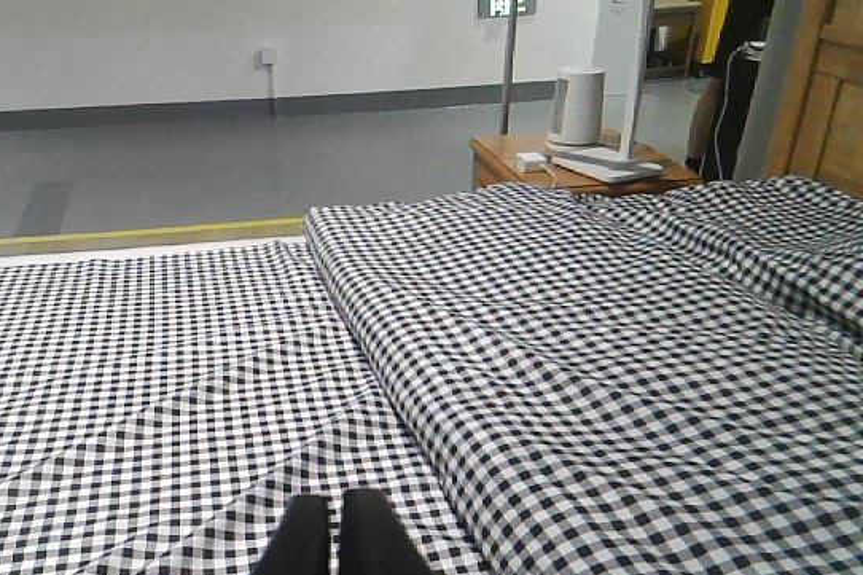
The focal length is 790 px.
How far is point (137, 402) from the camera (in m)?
0.984
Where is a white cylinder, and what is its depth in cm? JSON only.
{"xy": [581, 83], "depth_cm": 191.6}
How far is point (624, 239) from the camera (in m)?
1.186
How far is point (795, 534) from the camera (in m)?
0.614
